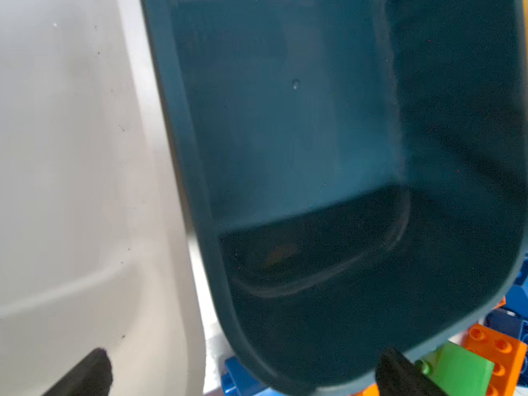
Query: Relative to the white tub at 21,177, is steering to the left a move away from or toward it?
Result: toward
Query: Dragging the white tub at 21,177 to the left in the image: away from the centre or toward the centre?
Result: away from the centre
